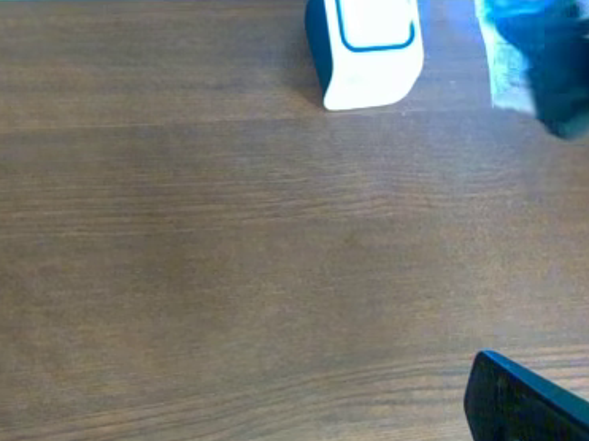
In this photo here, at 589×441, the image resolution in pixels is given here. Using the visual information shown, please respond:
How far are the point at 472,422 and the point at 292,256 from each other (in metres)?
0.359

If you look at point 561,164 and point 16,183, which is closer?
point 16,183

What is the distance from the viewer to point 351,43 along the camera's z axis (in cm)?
46.2

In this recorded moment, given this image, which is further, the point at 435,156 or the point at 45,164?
the point at 435,156

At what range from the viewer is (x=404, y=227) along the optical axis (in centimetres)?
49.6

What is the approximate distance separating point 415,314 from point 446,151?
0.171 meters

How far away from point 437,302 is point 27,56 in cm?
43.8

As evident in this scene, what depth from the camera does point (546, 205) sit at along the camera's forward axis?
1.791 feet

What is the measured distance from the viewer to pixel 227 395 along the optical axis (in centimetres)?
40.5

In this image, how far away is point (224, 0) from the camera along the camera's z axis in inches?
20.65

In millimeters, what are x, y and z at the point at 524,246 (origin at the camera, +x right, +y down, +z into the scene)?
(214, 24, 523)

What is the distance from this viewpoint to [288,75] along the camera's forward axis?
516 mm

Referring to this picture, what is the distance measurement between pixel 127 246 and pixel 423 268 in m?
0.263

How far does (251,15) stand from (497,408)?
0.506 m

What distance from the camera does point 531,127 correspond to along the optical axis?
573 mm

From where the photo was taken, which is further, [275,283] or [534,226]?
[534,226]

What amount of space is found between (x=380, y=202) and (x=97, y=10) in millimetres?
334

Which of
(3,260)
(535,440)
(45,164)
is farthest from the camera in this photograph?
(45,164)

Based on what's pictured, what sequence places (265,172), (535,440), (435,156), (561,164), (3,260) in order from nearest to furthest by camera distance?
(535,440)
(3,260)
(265,172)
(435,156)
(561,164)

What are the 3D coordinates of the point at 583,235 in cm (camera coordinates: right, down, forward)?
(27.7, 1.4, 54.5)

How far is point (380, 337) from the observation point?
45.5cm

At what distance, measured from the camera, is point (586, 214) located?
555 mm

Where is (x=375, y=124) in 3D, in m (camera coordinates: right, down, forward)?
(0.078, -0.095, 0.524)
